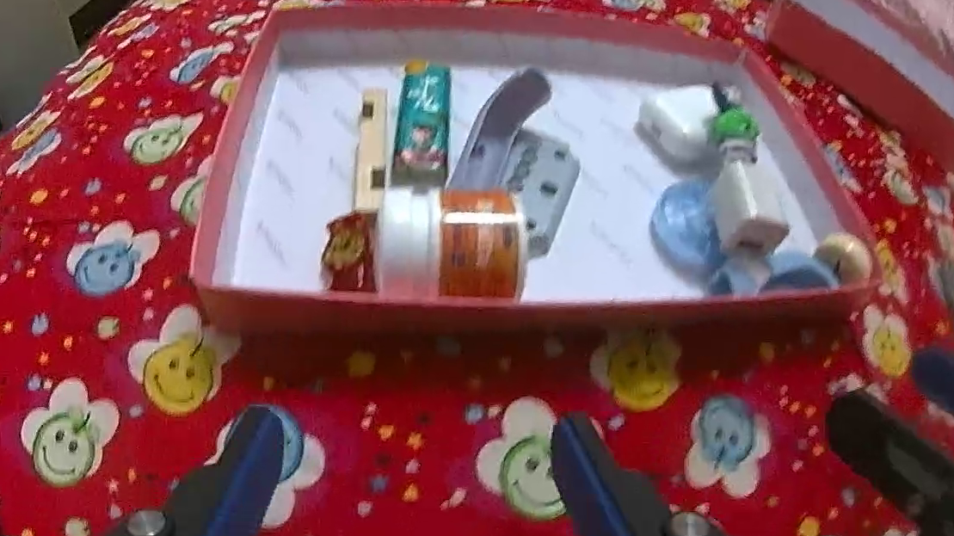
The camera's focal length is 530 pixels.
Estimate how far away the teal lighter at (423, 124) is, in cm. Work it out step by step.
True size: about 2.3 cm
Endpoints: (397, 123), (449, 125)
Apparent size = sqrt((449 - 397)^2 + (125 - 123)^2) = 52 px
Distance = focal length * true size / apparent size = 530 * 2.3 / 52 = 23.4 cm
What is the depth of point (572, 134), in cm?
23.7
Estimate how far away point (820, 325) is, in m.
0.185
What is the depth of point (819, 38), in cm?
31.0
